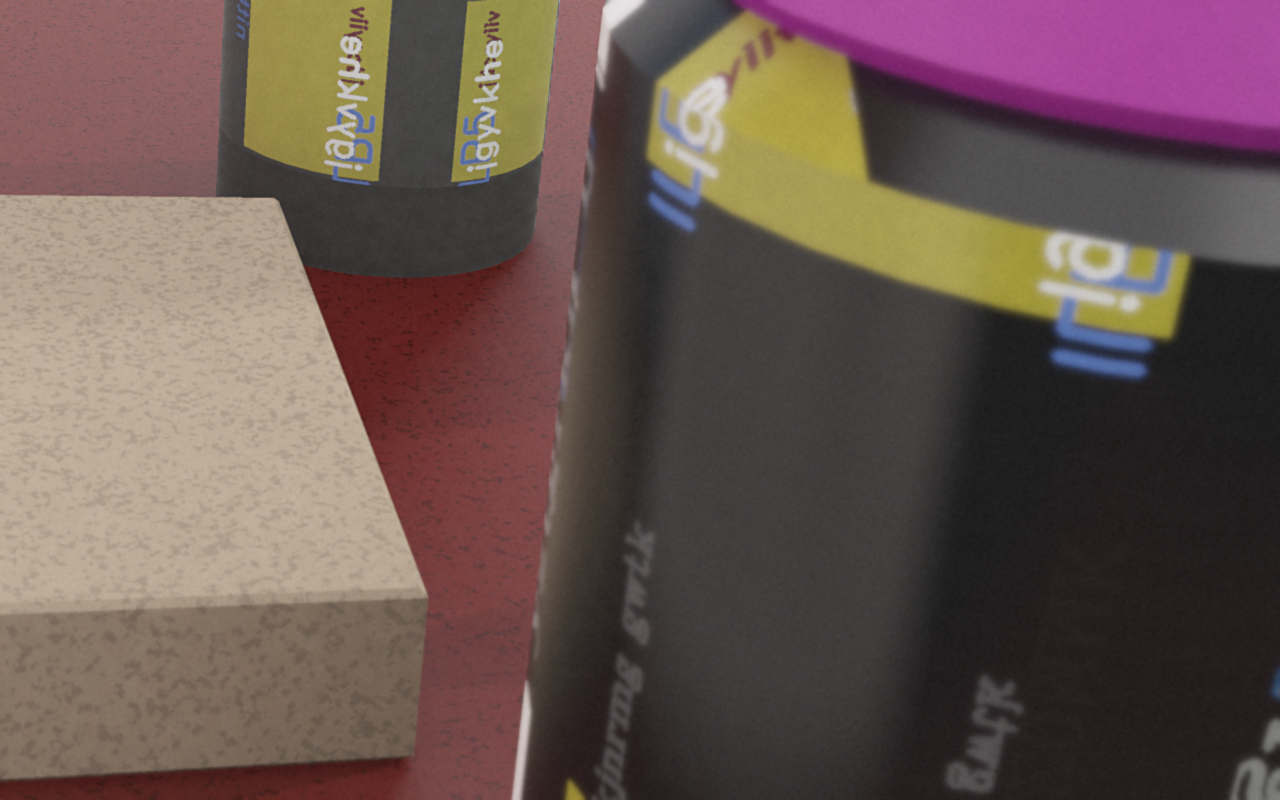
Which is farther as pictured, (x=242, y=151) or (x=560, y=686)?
(x=242, y=151)

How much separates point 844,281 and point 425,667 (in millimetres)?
143

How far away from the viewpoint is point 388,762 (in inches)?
10.07

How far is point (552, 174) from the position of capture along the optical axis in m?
0.424

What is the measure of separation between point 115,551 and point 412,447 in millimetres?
79

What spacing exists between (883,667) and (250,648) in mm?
112

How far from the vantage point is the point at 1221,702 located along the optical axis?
0.145 metres

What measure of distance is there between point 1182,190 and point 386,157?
24.2cm

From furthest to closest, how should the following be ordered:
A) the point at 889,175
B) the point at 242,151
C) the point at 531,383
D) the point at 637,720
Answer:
1. the point at 242,151
2. the point at 531,383
3. the point at 637,720
4. the point at 889,175

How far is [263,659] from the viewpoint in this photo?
9.67 inches

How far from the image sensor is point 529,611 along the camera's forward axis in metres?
0.287

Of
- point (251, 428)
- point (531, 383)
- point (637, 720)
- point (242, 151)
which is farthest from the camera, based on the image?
point (242, 151)

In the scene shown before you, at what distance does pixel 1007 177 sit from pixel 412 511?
0.180m

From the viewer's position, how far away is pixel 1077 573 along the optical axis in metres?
0.141

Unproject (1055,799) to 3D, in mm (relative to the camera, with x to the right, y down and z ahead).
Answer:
(26, 25, 148)

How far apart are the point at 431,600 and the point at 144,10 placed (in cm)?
23.2

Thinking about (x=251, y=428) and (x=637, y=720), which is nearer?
(x=637, y=720)

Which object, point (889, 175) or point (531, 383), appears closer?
point (889, 175)

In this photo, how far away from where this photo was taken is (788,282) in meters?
0.143

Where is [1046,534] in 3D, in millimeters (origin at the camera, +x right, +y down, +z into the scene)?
(24, 8, 141)

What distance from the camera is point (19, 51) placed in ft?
1.476

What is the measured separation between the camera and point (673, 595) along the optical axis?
0.156 metres

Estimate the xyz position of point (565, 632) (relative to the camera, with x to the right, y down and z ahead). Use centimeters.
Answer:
(-0.5, 1.6, 17.0)
